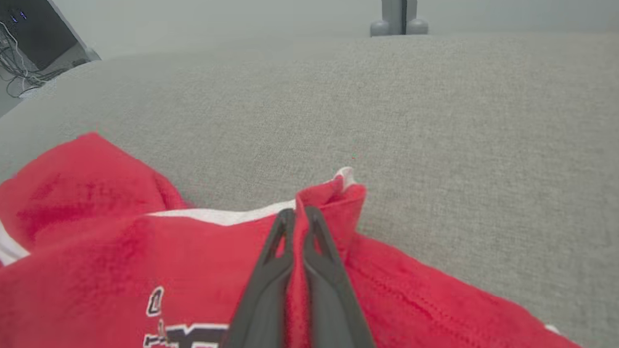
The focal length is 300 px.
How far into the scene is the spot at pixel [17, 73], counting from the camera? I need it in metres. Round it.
1.79
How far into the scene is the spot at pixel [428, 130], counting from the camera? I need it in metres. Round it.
0.21
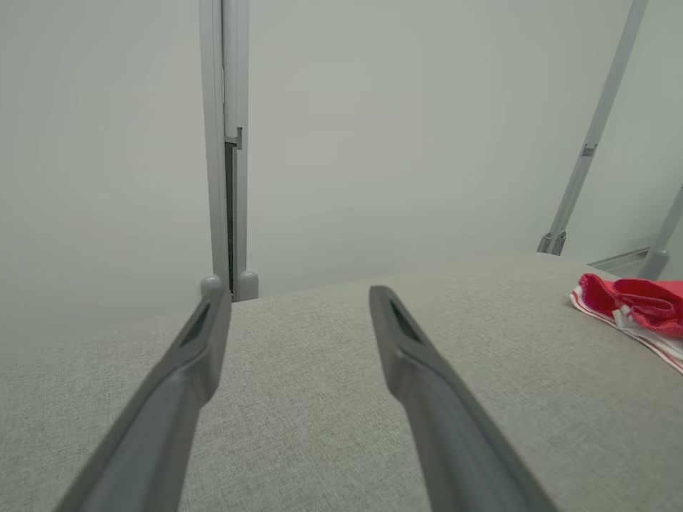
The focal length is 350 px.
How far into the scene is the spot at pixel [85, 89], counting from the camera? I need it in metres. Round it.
0.44
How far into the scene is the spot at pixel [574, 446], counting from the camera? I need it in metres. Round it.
0.22
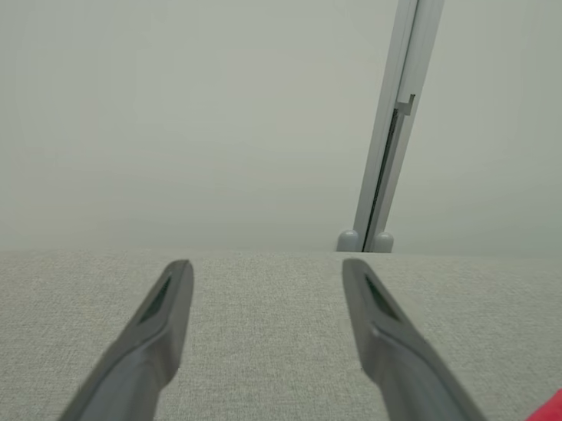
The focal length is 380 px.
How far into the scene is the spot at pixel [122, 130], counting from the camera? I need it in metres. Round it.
0.65
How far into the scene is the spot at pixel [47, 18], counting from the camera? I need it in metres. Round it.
0.57
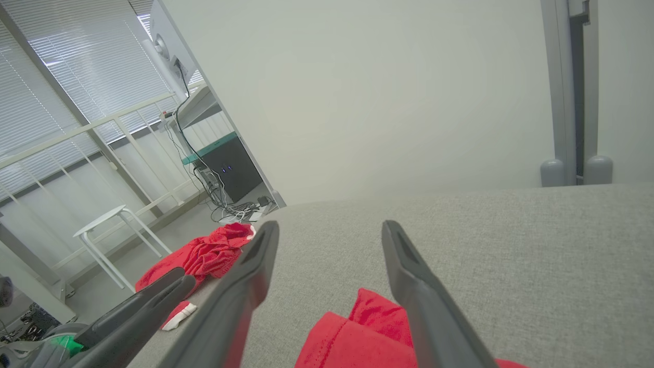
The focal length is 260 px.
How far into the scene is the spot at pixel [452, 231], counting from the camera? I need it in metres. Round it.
0.27
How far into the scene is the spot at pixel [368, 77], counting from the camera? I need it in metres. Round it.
0.65
